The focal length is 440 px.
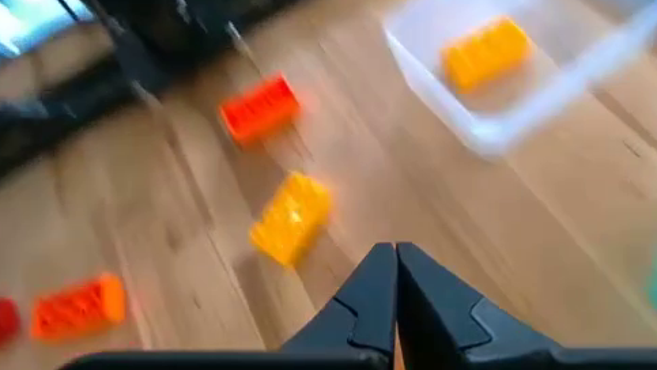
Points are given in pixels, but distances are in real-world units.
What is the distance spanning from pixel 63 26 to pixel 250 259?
0.418 metres

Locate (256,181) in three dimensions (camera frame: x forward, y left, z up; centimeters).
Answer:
(38.5, 6.1, 0.3)

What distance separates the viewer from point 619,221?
0.941 feet

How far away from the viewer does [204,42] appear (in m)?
0.445

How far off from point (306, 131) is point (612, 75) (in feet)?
0.833

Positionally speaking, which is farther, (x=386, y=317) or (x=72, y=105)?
(x=72, y=105)

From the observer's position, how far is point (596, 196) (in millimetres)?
298

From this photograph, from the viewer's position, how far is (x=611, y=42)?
28.6 centimetres

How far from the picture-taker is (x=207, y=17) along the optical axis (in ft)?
1.465

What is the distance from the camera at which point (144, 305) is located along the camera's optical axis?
362 millimetres

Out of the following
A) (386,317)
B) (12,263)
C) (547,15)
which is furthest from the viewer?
(12,263)

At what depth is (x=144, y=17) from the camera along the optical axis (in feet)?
1.326

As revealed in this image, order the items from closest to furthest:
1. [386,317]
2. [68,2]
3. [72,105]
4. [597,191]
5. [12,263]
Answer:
1. [386,317]
2. [597,191]
3. [12,263]
4. [72,105]
5. [68,2]

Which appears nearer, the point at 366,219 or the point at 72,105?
the point at 366,219

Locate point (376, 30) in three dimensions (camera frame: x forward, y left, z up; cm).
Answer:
(42.2, -4.7, 14.9)

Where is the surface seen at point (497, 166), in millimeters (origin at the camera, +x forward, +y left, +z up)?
(329, -129, 14)

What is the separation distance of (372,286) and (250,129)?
325 millimetres

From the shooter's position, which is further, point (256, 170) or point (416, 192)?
point (256, 170)

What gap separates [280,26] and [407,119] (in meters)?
0.184

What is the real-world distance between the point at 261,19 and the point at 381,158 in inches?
8.60

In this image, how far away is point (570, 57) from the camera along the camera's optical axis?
349 millimetres

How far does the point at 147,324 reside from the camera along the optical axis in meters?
0.354

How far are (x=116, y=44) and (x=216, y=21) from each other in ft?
0.361
